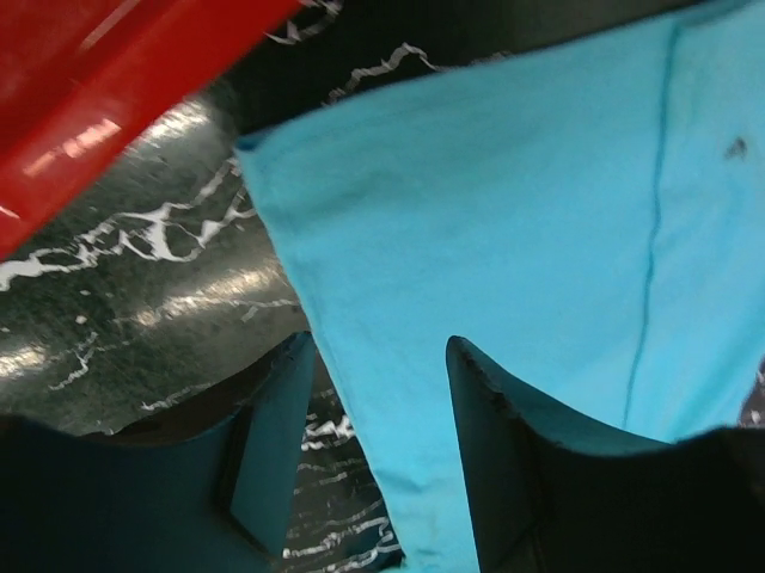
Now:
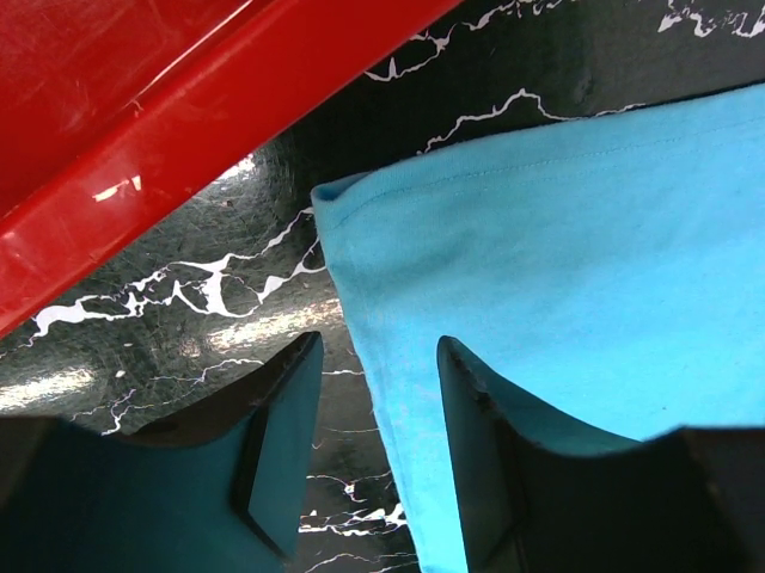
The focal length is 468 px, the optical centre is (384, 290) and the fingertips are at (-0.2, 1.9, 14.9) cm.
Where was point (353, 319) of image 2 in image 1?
[285, 255]
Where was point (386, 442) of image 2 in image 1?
[327, 361]
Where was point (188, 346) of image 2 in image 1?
[140, 290]
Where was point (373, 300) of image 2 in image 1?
[301, 237]
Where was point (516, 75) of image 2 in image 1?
[400, 32]
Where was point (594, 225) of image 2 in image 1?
[480, 158]
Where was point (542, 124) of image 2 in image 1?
[426, 74]
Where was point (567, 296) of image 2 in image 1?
[464, 221]
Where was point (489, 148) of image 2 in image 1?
[383, 97]
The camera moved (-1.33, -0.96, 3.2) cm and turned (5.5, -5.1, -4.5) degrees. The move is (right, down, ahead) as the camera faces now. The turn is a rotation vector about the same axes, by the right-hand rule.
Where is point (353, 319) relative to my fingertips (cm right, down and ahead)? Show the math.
In image 1: (285, 255)
Lens distortion: small
With the camera's turn undone = (285, 255) rotated by (-5.5, 5.1, 4.5) degrees = (329, 294)
Shift in y = 294 - 319 = -25 px
Pixels from centre = 294 - 290 = 4 px
Depth = (focal length * move down - pixels from centre * move ahead) / shift = (468 * (-0.96) - 4 * 3.2) / (-25) = (-449.28 - 12.8) / (-25) = -462.08 / (-25) = 18.5 cm
Right of the camera = (x - centre x) * depth / focal length = (353 - 384) * 18.5 / 468 = -1.2 cm
Down from the camera = (y - centre y) * depth / focal length = (319 - 290) * 18.5 / 468 = 1.1 cm
From the fingertips = (right, down, depth) - fingertips = (-1.2, 1.1, 18.5) - (-0.2, 1.9, 14.9) = (-1.0, -0.8, 3.6) cm
Is that point where the fingertips would close? no
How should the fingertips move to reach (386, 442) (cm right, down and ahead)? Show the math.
In image 1: (327, 361)
Lens distortion: small
With the camera's turn undone = (327, 361) rotated by (-5.5, 5.1, 4.5) degrees = (361, 404)
Shift in y = 404 - 442 = -38 px
Pixels from centre = 404 - 290 = 114 px
Depth = (focal length * move down - pixels from centre * move ahead) / shift = (468 * (-0.96) - 114 * 3.2) / (-38) = (-449.28 - 364.8) / (-38) = -814.08 / (-38) = 21.4 cm
Right of the camera = (x - centre x) * depth / focal length = (386 - 384) * 21.4 / 468 = 0.1 cm
Down from the camera = (y - centre y) * depth / focal length = (442 - 290) * 21.4 / 468 = 7.0 cm
From the fingertips = (right, down, depth) - fingertips = (0.1, 7.0, 21.4) - (-0.2, 1.9, 14.9) = (0.3, 5.1, 6.5) cm
Is that point where the fingertips would close? no
